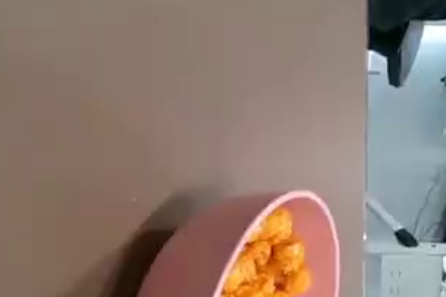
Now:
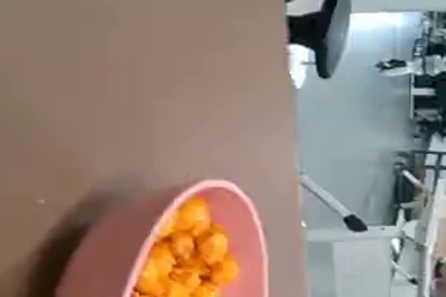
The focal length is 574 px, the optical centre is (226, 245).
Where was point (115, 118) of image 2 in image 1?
[204, 123]
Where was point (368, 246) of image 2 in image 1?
[417, 261]
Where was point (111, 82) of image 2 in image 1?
[203, 87]
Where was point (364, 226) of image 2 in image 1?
[414, 242]
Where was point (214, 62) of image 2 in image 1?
[297, 72]
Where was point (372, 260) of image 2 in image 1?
[420, 277]
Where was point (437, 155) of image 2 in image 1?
out of view
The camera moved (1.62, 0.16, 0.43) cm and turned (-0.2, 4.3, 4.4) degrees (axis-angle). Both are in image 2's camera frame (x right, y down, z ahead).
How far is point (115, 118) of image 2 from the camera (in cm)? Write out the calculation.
In image 1: (204, 123)
Lens distortion: small
Corrected for the turn = (204, 123) rotated by (0.2, -4.3, -4.4) degrees = (151, 124)
Shift in x = 151 - 115 = 36 px
Pixels from centre = 151 - 226 = -75 px
Depth = (focal length * move right - pixels from centre * move ahead) / shift = (574 * 1.62 - (-75) * 0.43) / 36 = (929.88 - (-32.25)) / 36 = 962.13 / 36 = 26.7 cm
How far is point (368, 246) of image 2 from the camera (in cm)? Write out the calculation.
In image 1: (417, 261)
Lens distortion: small
Corrected for the turn = (417, 261) rotated by (0.2, -4.3, -4.4) degrees = (371, 246)
Shift in x = 371 - 368 = 3 px, too small to triangulate
Depth by eye: about 241.1 cm
